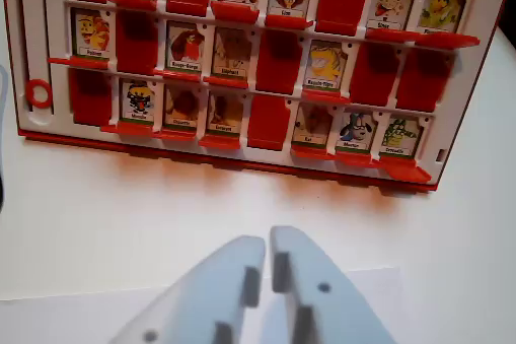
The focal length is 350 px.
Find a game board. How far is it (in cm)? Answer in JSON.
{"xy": [34, 62], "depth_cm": 24.1}
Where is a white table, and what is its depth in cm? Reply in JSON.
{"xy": [480, 265], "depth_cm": 24.0}
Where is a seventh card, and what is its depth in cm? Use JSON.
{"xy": [356, 131], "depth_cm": 24.5}
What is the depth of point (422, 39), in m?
0.210
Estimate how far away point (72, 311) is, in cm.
22.1
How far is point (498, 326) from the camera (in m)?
0.224
